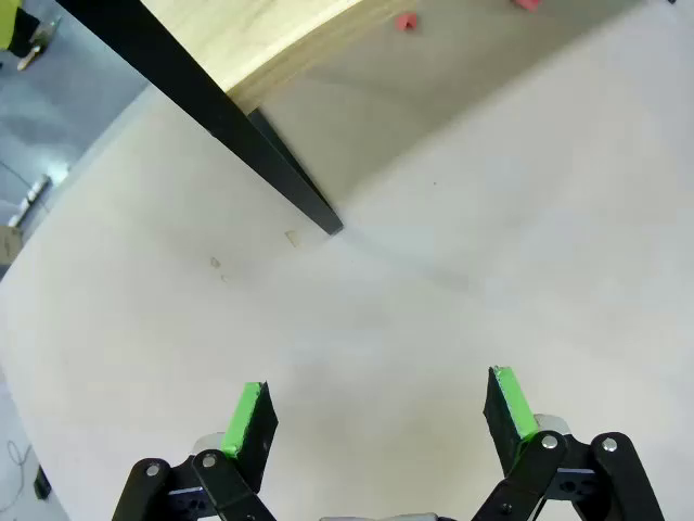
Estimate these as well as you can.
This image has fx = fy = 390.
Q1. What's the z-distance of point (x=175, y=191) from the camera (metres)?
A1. 0.281 m

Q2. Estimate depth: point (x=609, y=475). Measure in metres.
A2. 0.071 m

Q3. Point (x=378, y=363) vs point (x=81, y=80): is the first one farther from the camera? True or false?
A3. False

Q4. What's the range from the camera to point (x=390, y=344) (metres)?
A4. 0.238 m

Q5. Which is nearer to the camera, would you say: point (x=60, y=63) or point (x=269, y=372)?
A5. Point (x=269, y=372)

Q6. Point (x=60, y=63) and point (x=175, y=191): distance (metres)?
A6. 2.361 m

